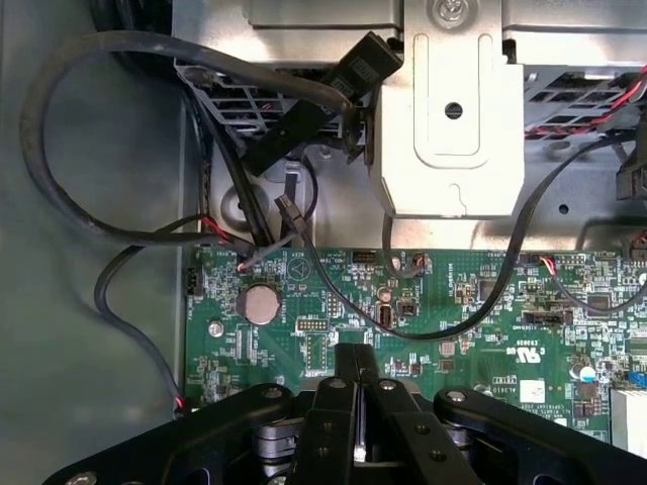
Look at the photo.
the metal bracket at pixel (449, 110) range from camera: 14 cm
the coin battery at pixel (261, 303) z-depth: 21 cm
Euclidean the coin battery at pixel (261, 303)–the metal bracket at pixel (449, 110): 13 cm
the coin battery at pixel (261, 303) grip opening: 2 cm
